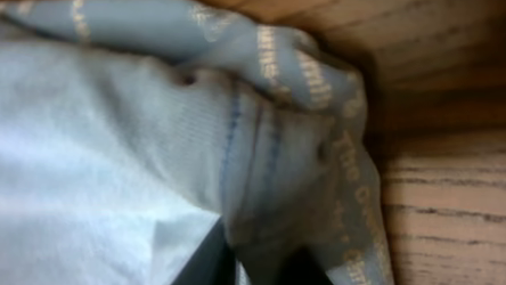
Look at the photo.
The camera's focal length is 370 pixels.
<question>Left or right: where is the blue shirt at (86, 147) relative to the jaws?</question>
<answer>Left</answer>
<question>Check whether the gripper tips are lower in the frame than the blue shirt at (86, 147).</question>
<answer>Yes</answer>
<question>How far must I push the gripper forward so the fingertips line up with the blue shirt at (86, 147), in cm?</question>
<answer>Approx. 2 cm</answer>
